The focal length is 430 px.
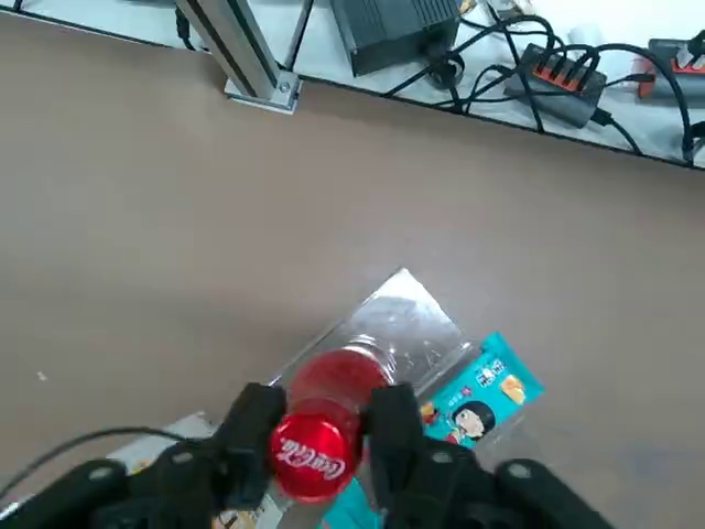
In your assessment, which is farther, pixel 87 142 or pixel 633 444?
pixel 87 142

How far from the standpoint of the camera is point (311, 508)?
444 mm

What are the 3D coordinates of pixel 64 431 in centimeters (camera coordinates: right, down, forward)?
(-33.0, 18.4, 47.8)

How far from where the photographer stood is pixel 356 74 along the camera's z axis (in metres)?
0.49

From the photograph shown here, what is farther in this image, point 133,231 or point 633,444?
point 133,231

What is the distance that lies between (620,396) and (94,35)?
737 millimetres

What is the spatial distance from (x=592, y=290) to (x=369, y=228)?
0.799 ft

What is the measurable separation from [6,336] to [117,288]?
0.480 ft

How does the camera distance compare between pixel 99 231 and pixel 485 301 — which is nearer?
pixel 485 301

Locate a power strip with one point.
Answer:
(572,67)

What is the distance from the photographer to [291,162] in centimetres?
48.7

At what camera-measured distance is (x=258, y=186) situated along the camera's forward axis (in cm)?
48.7

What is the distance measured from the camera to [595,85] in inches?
17.52

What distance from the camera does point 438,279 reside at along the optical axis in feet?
1.51

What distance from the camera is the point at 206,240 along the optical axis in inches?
19.14

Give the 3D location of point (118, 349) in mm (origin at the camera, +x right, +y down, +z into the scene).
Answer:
(-271, 92, 482)

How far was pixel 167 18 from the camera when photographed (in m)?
0.52

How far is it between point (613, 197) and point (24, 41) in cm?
72.8
